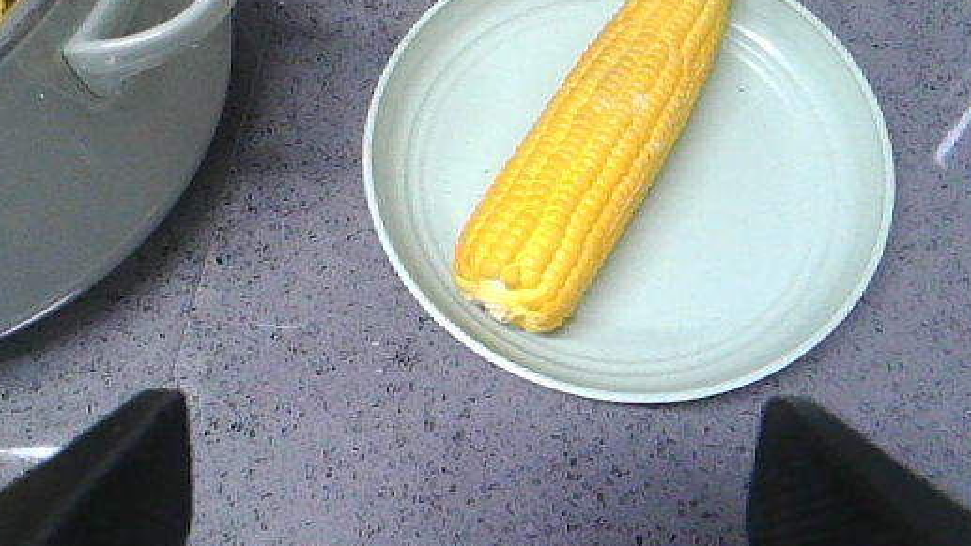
| L/R of the corn cob at (538, 241) w.r.t. gripper | Right. |
| distance from fingertips to the bare white plate at (750, 250) | 9.9 inches. |
| tool tip to the corn cob at (538, 241) along axis | 7.2 inches. |
